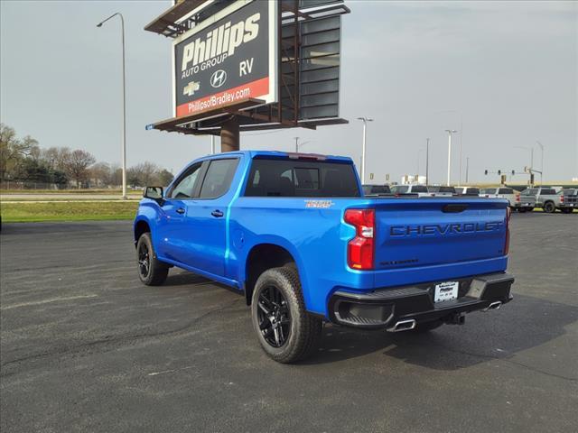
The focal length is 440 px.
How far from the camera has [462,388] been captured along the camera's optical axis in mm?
3492

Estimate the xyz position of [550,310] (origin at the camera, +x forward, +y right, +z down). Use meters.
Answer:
(5.82, 3.45, 1.25)

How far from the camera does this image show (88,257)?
9.85 meters

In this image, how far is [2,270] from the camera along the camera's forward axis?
8.24 m

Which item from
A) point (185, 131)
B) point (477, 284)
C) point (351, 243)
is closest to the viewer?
point (351, 243)

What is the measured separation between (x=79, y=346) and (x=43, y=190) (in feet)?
254

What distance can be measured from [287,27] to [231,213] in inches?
712

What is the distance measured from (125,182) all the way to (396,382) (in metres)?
34.6

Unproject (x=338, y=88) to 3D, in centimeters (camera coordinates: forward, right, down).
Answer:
(2014, 225, -584)

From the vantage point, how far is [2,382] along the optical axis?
3520 millimetres

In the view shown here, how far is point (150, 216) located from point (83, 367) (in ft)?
10.3

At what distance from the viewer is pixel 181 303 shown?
596cm

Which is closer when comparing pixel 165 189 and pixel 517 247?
pixel 165 189

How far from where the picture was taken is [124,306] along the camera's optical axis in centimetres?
581

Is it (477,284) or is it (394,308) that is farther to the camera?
(477,284)

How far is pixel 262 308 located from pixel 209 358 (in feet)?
2.16

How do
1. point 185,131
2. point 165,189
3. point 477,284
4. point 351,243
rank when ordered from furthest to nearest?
point 185,131 > point 165,189 > point 477,284 > point 351,243

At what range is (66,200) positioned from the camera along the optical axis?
3309 cm

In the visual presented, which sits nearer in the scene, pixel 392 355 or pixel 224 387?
pixel 224 387

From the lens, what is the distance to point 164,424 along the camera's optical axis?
292cm

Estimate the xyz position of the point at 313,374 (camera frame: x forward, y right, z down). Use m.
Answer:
(3.72, 0.21, 1.34)

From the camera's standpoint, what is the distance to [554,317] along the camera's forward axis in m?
5.49

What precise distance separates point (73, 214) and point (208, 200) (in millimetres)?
20041
